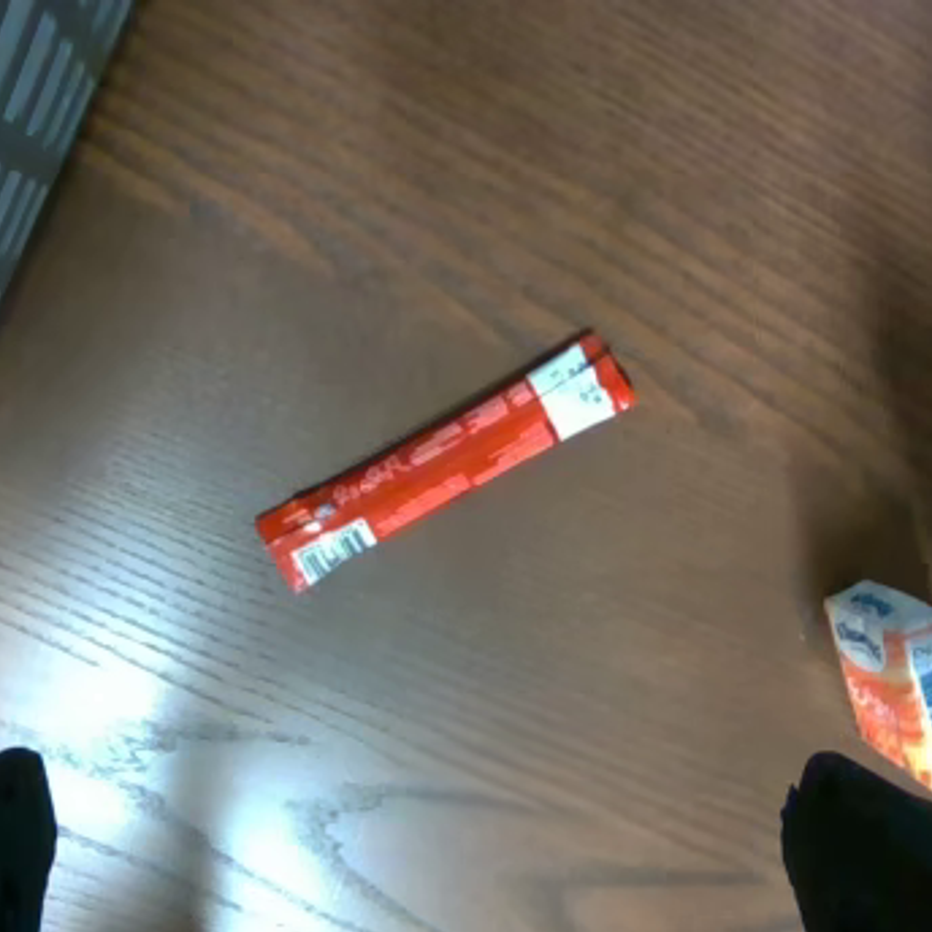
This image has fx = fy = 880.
How far does the TCP still need to travel forward to reach the level of the red stick packet at (573, 391)? I need it in cm.
Answer: 26.3 centimeters
Quick sanity check: is the barcode at (348, 540) closer than 15 centimeters to the end effector tips?
Answer: no
sideways offset the red stick packet at (573, 391) vs gripper
I need it in cm.
Answer: 6.4 centimeters to the right
